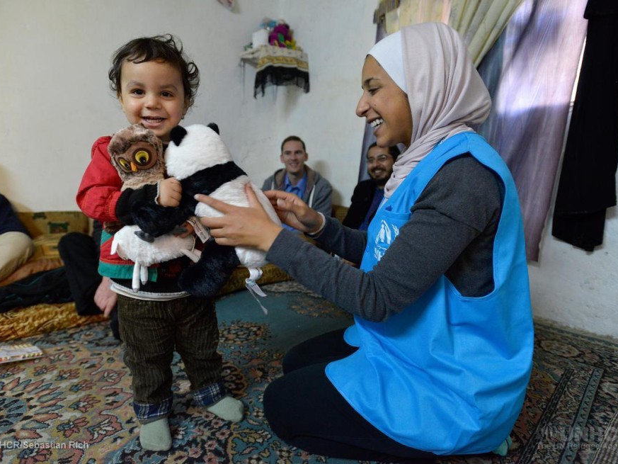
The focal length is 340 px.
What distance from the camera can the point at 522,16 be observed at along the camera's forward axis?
2.01 meters

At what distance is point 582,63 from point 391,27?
1.37m

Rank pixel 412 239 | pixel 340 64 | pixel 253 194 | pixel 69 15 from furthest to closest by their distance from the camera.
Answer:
1. pixel 340 64
2. pixel 69 15
3. pixel 253 194
4. pixel 412 239

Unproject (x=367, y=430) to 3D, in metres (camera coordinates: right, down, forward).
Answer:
(0.15, 0.51, 0.88)

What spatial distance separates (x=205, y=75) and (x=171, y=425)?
307 cm

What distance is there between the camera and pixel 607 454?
1106 millimetres

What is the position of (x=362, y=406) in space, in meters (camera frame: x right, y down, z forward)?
(0.13, 0.44, 0.86)

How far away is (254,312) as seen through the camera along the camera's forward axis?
2.13 metres

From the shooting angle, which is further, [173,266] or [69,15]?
[69,15]

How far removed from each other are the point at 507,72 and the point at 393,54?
163 centimetres

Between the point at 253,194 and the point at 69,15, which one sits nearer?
the point at 253,194

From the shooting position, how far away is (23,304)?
1819mm

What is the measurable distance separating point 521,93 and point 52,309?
2.98 meters

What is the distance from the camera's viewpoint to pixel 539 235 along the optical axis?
2.04 metres

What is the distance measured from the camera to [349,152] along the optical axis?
10.7ft

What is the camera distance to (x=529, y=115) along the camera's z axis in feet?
6.62

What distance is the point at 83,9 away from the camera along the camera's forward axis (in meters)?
2.53

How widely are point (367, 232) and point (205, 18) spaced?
3075mm

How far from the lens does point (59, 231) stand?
2.57 meters

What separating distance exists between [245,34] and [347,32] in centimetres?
107

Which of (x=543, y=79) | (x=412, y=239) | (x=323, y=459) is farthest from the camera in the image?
(x=543, y=79)

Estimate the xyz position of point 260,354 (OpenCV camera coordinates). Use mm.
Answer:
(-241, 602, 1660)

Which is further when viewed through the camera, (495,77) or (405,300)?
(495,77)
